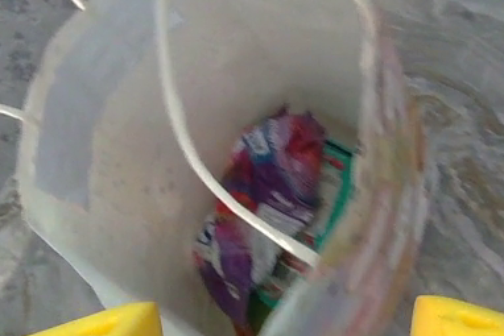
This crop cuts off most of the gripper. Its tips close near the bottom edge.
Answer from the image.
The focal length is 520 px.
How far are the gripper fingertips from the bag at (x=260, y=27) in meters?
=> 0.260 metres
